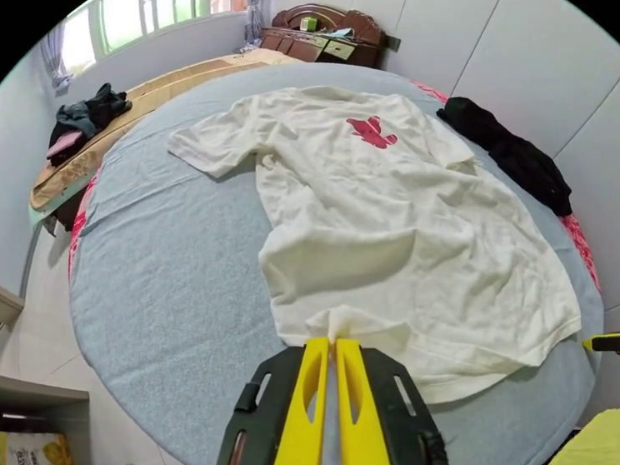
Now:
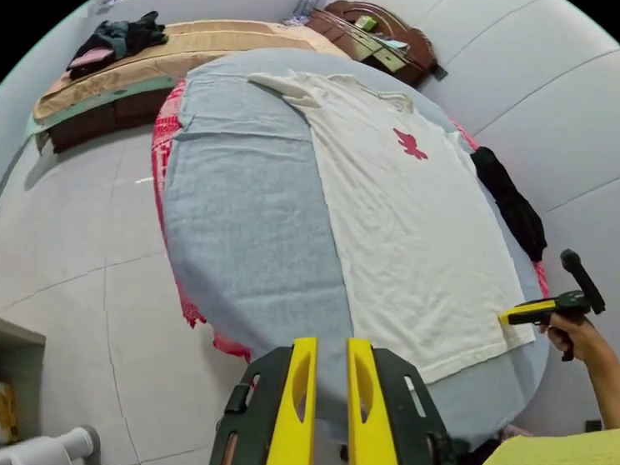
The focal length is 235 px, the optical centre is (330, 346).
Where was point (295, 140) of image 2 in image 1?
[176, 185]
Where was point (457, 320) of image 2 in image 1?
[412, 340]
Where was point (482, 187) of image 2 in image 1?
[466, 143]
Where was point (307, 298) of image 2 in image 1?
[164, 368]
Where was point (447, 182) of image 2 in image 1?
[398, 147]
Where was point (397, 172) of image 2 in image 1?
[305, 162]
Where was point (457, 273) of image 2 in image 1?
[412, 265]
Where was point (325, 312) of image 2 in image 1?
[181, 381]
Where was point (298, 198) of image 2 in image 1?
[165, 254]
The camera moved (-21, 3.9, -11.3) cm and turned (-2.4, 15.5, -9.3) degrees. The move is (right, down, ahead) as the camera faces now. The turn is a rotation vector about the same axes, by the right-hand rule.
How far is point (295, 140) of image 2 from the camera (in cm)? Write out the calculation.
In image 1: (176, 185)
Lens distortion: too large to triangulate
Estimated depth ≈ 31.1 cm
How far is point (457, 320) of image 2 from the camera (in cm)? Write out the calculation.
In image 1: (412, 340)
Lens distortion: too large to triangulate
Estimated depth ≈ 39.2 cm
